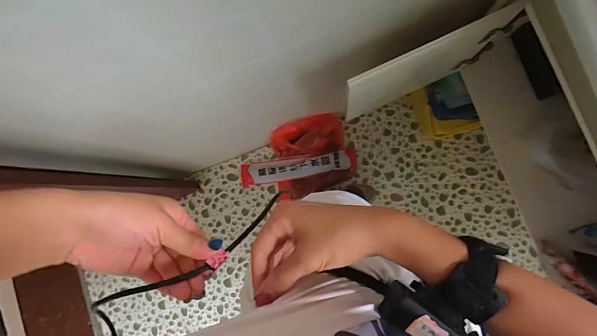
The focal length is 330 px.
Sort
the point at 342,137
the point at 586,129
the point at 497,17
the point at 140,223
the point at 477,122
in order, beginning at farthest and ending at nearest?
the point at 342,137 > the point at 477,122 > the point at 497,17 > the point at 586,129 > the point at 140,223

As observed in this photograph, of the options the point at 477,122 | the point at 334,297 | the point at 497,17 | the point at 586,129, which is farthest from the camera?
the point at 477,122

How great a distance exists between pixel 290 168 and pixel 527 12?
2.779 ft

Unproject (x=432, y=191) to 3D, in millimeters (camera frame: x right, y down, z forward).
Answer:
(502, 89, 1237)

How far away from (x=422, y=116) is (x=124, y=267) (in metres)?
1.193

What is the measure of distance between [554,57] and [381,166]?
2.416 feet

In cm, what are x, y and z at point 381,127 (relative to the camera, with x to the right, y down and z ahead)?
(32.2, -15.5, 127.2)

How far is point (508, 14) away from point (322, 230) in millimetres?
651

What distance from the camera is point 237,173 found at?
1327mm

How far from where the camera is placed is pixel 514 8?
627mm

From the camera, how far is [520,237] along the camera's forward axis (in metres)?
1.189

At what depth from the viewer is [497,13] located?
645mm

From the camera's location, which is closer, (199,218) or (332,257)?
(332,257)

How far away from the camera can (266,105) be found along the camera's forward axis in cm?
96.8

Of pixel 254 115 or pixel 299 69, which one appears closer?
pixel 299 69

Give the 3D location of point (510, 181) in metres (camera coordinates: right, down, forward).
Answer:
(0.614, 0.038, 0.954)

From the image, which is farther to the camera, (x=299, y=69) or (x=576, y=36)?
(x=299, y=69)

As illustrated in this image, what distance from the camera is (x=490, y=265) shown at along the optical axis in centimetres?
22.3

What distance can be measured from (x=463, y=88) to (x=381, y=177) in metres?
0.448

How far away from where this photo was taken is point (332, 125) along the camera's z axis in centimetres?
126.4

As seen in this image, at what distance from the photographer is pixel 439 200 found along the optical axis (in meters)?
1.233

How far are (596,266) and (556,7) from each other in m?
0.659

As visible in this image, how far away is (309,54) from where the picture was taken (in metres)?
0.816
